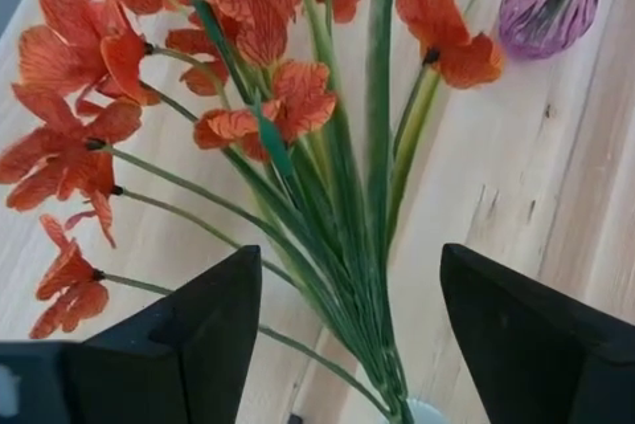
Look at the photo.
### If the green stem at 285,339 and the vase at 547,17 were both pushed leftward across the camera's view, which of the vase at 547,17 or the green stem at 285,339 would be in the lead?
The green stem

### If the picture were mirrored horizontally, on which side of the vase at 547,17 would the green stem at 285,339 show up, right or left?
Right

